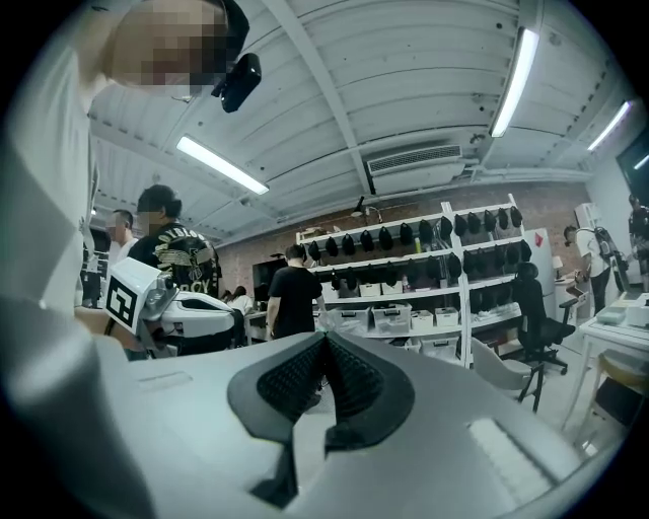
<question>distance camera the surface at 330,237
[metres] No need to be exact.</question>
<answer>I'd say 1.92 metres.</answer>
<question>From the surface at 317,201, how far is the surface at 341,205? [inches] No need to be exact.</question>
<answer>They're about 24 inches apart.</answer>
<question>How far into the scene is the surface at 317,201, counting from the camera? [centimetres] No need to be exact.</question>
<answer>Estimated at 293 centimetres.</answer>
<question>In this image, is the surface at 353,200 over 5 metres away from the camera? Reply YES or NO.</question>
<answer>NO.</answer>
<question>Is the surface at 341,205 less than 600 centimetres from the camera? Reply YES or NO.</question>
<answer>YES.</answer>
